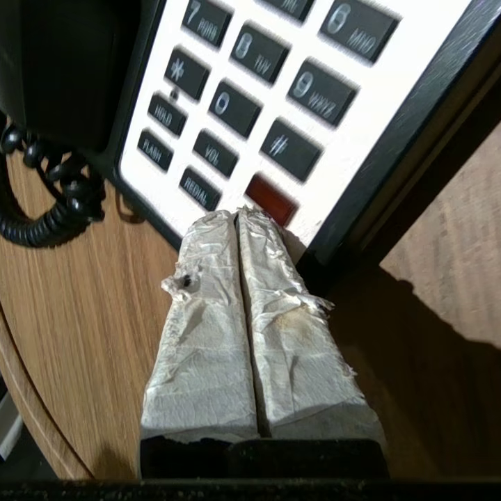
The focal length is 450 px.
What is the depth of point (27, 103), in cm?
14.2
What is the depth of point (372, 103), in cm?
9.5
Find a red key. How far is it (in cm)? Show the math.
Pixel: (271, 197)
Endpoints: (250, 181), (291, 217)
Size in the image = sqrt((291 - 250)^2 + (217 - 181)^2) = 55 px
Actual size ≈ 1.5 cm
Depth = focal length * actual size / size in the image = 450 * 1.5 / 55 = 12.3 cm
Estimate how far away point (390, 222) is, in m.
0.13
